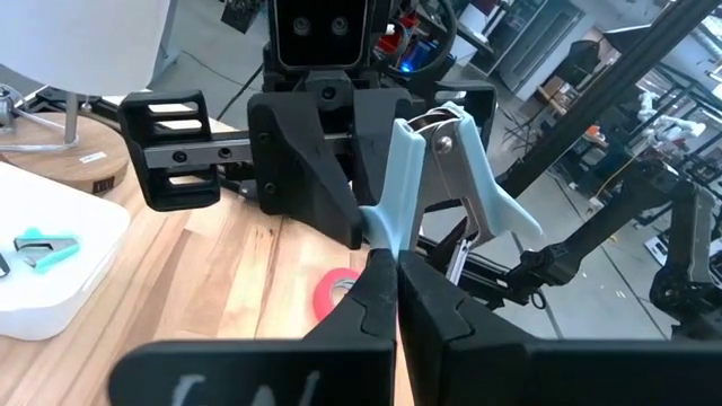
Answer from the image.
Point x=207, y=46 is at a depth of 2.72 m.
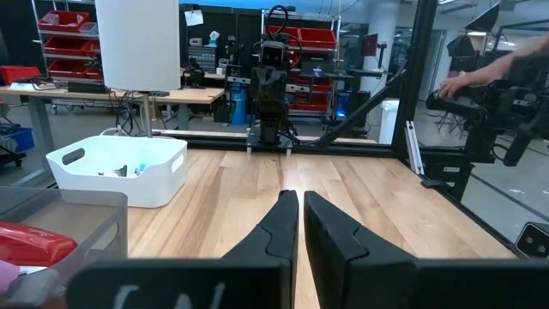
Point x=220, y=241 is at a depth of 0.39 m.
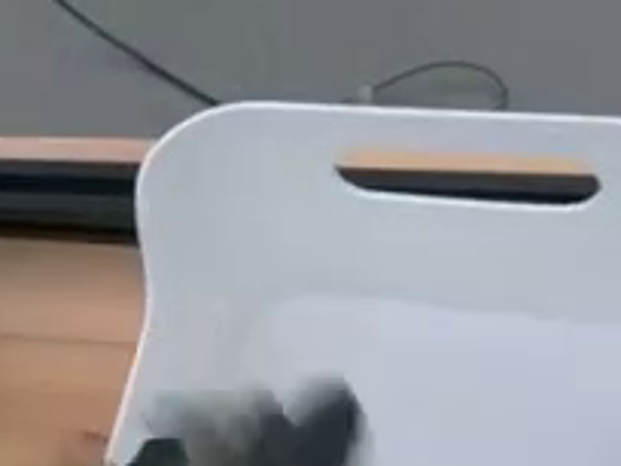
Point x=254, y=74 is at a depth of 1.43 m.
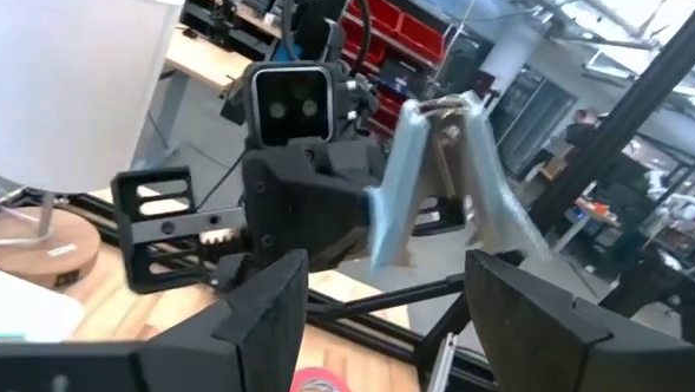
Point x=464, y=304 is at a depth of 0.67 m.
